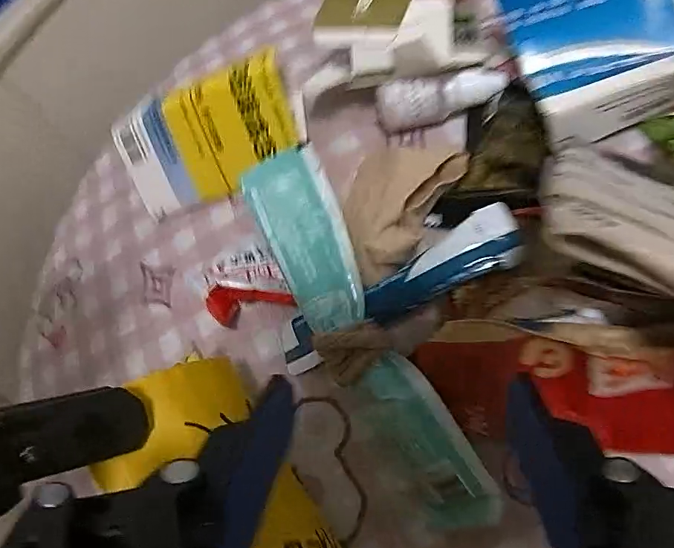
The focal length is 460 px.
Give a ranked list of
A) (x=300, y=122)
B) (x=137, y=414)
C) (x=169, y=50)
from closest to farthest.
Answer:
(x=137, y=414) → (x=300, y=122) → (x=169, y=50)

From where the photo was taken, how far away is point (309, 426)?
175 millimetres

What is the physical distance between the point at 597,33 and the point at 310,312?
186mm

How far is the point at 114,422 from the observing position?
11.0cm

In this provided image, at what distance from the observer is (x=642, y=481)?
0.208 ft

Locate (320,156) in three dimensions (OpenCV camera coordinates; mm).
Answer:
(-9, -57, 220)

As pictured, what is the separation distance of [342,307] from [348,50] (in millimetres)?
125

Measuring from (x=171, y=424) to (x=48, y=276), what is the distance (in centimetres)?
19.9

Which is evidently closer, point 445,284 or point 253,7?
point 445,284

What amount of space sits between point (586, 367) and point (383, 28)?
160mm

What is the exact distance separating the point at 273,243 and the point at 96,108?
442 mm

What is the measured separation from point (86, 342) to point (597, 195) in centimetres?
24.9

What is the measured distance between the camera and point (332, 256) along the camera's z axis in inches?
6.01

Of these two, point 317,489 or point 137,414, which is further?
point 317,489

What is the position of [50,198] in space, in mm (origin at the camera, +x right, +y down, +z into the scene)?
(-346, -86, 466)

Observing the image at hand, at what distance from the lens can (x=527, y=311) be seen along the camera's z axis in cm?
12.8

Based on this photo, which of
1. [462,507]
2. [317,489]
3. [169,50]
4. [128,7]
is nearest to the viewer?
[462,507]

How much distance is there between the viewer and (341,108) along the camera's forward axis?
0.23m

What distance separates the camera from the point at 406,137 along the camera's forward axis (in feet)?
0.69

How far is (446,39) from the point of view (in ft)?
0.55

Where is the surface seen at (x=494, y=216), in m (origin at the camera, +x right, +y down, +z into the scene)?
(0.051, -0.019, 0.143)

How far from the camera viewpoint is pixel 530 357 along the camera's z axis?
13.1 cm

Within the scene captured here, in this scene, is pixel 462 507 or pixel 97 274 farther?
pixel 97 274
